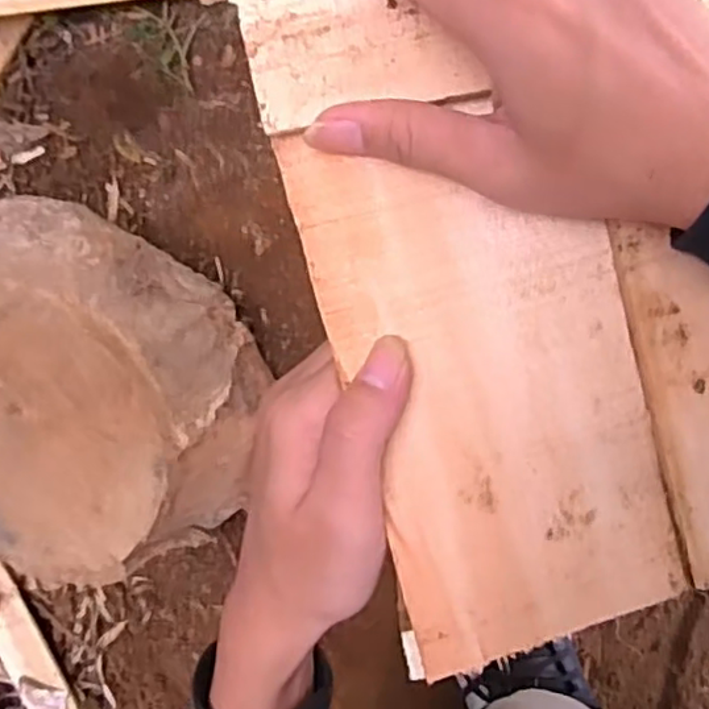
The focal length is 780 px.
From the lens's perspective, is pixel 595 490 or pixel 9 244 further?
pixel 9 244

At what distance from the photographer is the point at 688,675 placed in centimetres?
67.0

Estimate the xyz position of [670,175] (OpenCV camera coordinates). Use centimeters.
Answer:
(9.4, -5.3, 22.3)

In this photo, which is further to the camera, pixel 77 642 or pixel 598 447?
pixel 77 642

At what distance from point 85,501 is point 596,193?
1.234 ft

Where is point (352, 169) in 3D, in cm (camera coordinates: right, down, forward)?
(0.1, -6.2, 27.4)

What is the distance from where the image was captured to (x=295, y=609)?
28.4 centimetres

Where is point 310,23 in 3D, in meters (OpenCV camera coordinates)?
(-0.012, -0.105, 0.263)

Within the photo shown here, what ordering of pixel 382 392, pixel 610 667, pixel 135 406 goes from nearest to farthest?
pixel 382 392 → pixel 135 406 → pixel 610 667

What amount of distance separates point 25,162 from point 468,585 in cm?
53.0

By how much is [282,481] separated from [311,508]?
0.015 metres

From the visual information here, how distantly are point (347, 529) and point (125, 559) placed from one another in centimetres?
27.9

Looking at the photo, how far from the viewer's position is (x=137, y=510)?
19.28 inches

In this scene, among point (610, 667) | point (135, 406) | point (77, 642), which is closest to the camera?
point (135, 406)

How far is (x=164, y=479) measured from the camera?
481 mm

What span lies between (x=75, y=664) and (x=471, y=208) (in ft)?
2.212

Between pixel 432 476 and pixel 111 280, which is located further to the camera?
pixel 111 280

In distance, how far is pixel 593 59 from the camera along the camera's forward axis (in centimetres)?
21.2

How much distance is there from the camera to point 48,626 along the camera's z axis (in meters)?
0.769

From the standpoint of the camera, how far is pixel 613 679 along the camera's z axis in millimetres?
657

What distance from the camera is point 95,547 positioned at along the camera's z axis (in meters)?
0.503

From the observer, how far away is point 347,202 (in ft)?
0.900
